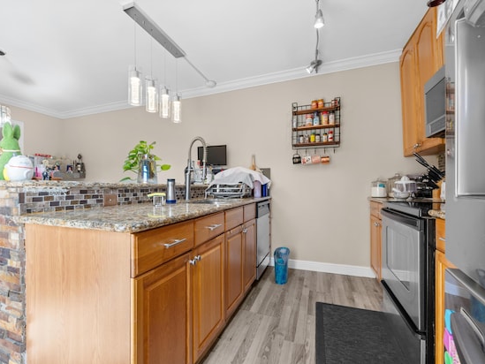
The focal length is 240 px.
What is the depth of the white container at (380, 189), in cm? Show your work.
Edges: (378, 179), (378, 197)
Real span ≈ 19.7 cm
Apparent span = 197 - 179 = 18 px
Distance from the camera = focal length × real span / apparent span = 240 × 19.7 / 18 = 262.7 cm
